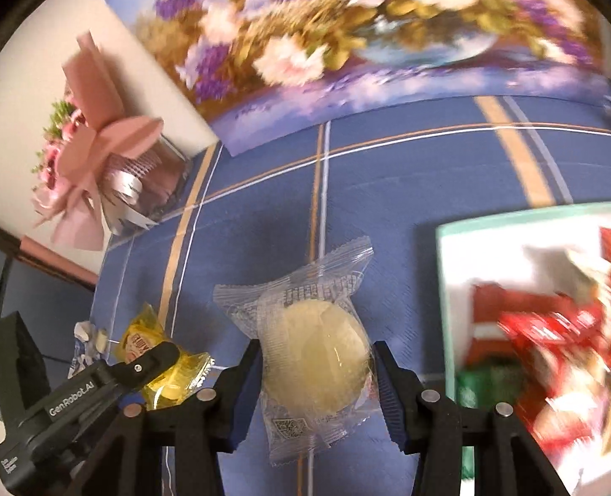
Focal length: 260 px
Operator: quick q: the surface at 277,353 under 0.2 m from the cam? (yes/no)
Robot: Yes
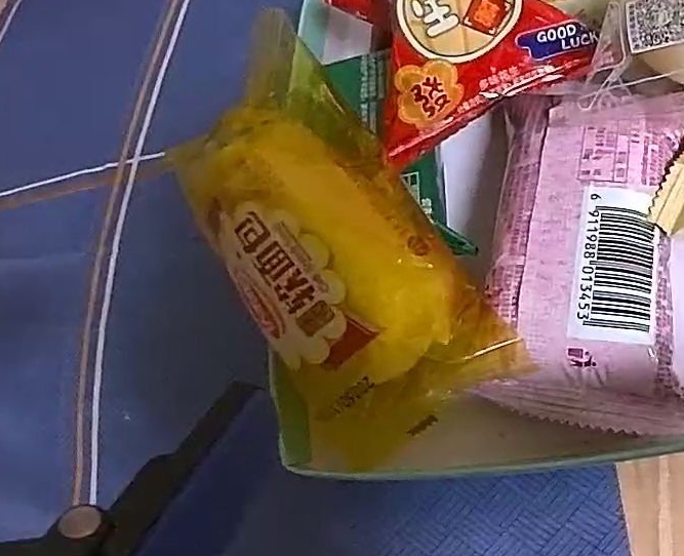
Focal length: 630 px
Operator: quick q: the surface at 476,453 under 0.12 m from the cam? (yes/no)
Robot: No
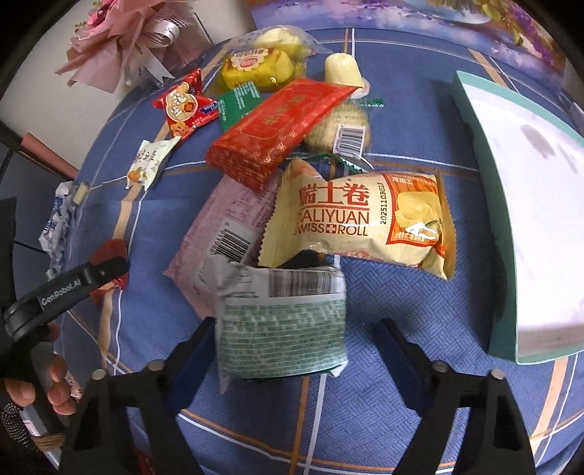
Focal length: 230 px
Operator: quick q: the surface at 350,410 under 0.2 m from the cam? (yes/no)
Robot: Yes
